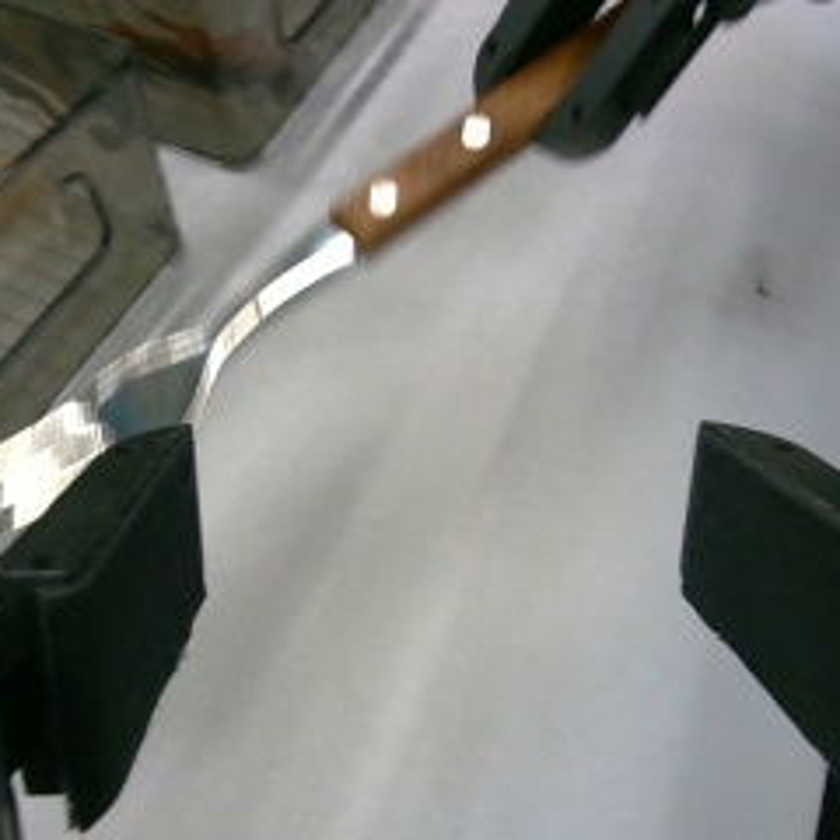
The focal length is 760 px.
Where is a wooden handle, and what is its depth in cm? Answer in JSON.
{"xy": [495, 131], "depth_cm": 16.3}
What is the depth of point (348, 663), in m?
0.203
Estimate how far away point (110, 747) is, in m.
0.071
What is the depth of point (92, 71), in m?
0.224
